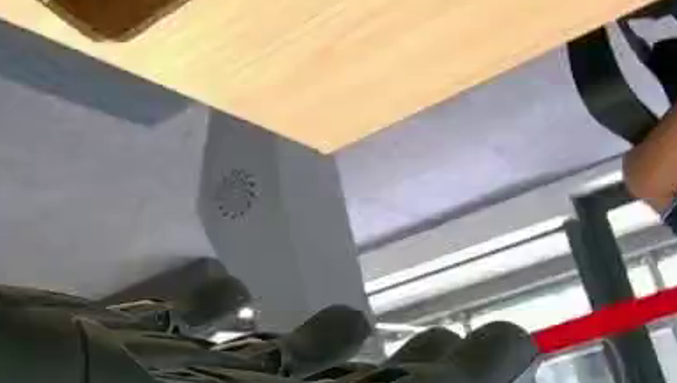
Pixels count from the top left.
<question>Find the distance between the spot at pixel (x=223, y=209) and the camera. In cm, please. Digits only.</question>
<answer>135.4</answer>
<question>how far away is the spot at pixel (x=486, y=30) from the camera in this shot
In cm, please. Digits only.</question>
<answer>52.7</answer>
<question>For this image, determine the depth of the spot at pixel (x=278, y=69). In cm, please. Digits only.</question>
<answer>51.8</answer>
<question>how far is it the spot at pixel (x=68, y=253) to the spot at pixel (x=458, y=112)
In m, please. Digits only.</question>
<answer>1.553</answer>
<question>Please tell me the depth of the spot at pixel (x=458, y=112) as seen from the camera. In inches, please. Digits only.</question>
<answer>96.7</answer>
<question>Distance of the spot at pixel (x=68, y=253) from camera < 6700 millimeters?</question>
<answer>Yes.</answer>
